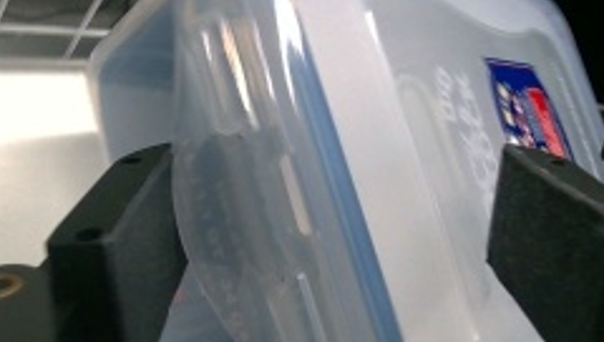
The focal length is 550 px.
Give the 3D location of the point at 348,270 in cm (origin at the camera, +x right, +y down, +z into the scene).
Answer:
(1.0, 2.1, 11.3)

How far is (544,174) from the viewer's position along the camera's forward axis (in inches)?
3.86

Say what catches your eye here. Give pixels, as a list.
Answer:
- lid (424, 149)

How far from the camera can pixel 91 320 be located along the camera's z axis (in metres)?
0.08

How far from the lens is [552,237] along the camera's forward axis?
0.310 ft

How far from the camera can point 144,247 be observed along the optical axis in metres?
0.09

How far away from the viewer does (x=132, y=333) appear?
0.272 feet

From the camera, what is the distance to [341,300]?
11.4 centimetres

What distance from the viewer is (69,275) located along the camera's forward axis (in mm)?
79

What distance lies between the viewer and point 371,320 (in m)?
0.11
